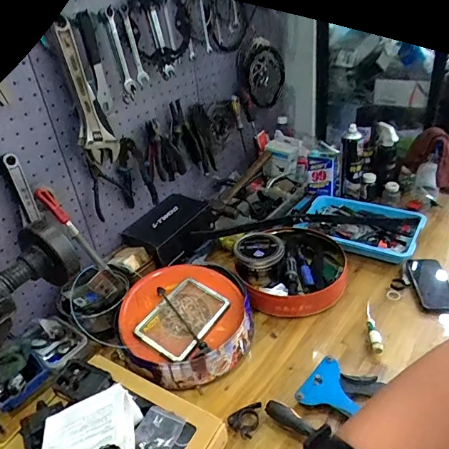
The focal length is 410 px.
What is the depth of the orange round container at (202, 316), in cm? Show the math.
Edges: (117, 327), (253, 327)
Real size ≈ 29.5 cm
Size in the image = 253 - 117 = 136 px
Depth = focal length · real size / size in the image = 410 · 29.5 / 136 = 88.9 cm
